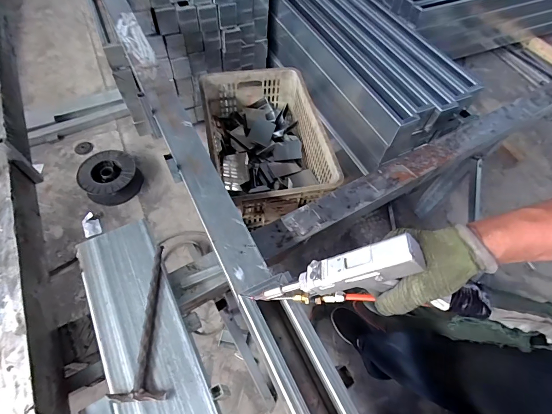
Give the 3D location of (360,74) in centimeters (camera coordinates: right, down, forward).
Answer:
(29.0, -45.5, 106.2)

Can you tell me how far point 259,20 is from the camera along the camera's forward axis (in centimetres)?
138.7

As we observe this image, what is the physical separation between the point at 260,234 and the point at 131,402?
0.40 metres

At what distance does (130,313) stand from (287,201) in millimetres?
480

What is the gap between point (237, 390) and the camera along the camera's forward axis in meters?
1.12

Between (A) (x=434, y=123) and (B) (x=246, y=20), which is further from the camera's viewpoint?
(B) (x=246, y=20)

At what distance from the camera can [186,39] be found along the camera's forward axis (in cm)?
131.3

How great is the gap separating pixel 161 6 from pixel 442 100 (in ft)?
3.54

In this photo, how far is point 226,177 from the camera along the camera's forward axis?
1.05 m

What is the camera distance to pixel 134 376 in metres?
0.53

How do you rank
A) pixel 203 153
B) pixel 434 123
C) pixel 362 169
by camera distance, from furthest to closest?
pixel 362 169, pixel 434 123, pixel 203 153

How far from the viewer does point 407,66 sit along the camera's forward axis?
3.599 ft

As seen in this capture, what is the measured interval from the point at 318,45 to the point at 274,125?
1.263ft

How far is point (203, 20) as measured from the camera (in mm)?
1250

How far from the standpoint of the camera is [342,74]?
44.76 inches

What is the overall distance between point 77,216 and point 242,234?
1137mm

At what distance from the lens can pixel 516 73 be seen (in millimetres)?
2204

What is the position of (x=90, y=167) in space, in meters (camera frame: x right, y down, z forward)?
(-0.860, -0.183, 1.434)

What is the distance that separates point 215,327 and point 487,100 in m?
2.17

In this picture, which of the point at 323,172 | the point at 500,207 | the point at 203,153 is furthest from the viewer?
the point at 500,207

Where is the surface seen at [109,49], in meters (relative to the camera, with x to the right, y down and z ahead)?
(-0.648, -0.614, 1.203)

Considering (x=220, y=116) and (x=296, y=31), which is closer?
(x=220, y=116)
